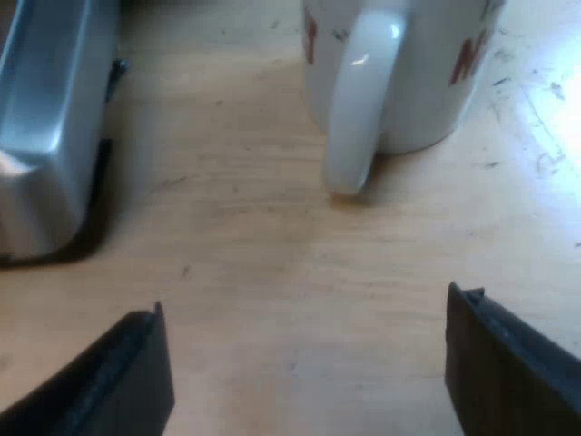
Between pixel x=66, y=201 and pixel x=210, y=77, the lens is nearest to pixel x=66, y=201.
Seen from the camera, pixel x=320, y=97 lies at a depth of 9.7 inches.
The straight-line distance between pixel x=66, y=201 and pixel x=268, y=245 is 3.2 inches.
